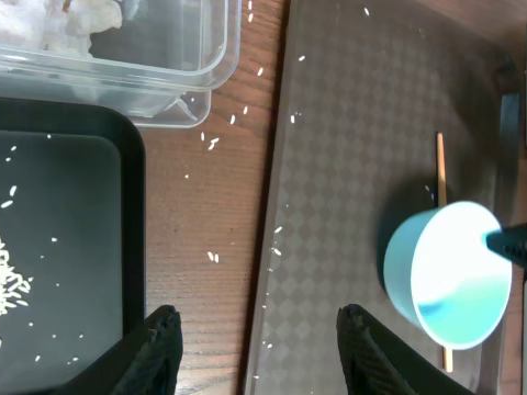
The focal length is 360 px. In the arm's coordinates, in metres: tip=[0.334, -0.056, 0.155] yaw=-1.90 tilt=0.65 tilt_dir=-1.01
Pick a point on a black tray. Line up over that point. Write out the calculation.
Black tray: at (74, 171)
Going straight down, the gripper lands at: (150, 253)
Error right in the picture ≈ -0.048 m
Error up in the picture ≈ 0.052 m
Picture right, in the arm's axes = (cos(yaw), sin(yaw)) = (cos(-1.90), sin(-1.90)) = (-0.323, -0.946)
Picture up, in the arm's axes = (-sin(yaw), cos(yaw)) = (0.946, -0.323)
Move = error right · picture right + error up · picture up = -0.048 · (-0.323, -0.946) + 0.052 · (0.946, -0.323) = (0.065, 0.029) m
Target = tip + move = (0.334, -0.056) + (0.065, 0.029) = (0.399, -0.027) m
Length of the move = √(0.065² + 0.029²) = 0.071 m
Already lined up (within 0.02 m)? 0.071 ≥ 0.02, so no
